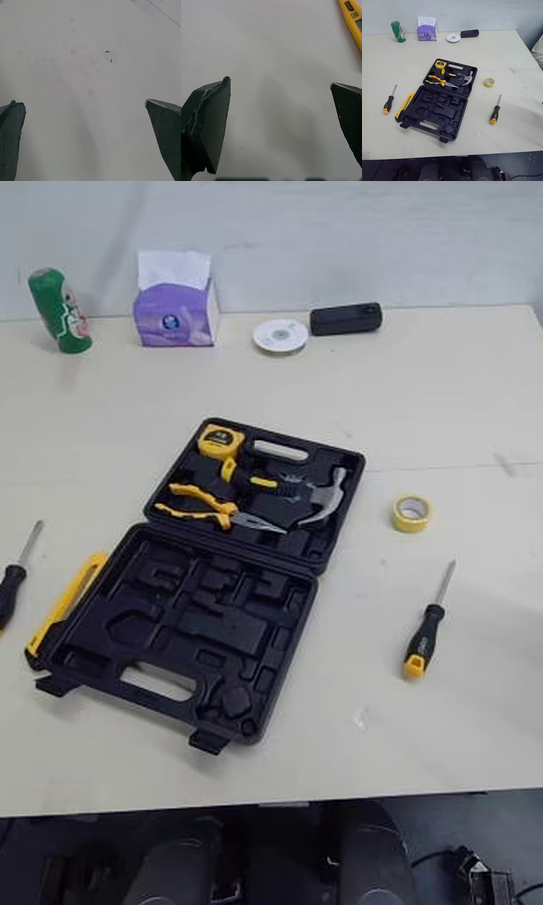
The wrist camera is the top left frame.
The distance from the camera to pixel x=23, y=110 is 0.097 m.
The distance from the camera to pixel x=112, y=164 is 0.154 m.
The distance from the camera to pixel x=156, y=137 is 0.091 m.
The distance from the camera to pixel x=83, y=113 is 0.162 m.
